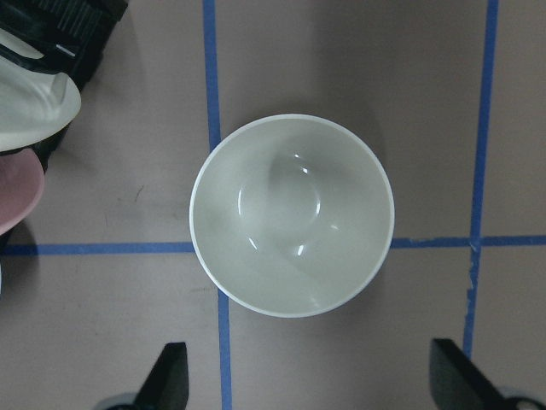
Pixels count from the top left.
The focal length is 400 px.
Is the bowl near (293,204) on the gripper's line, within 2 centimetres?
No

Robot, how far forward along the tool axis is the bowl near (293,204) from your fingertips? (in centimeters) Round it. Say it as you would aloud.
Twenty-one centimetres

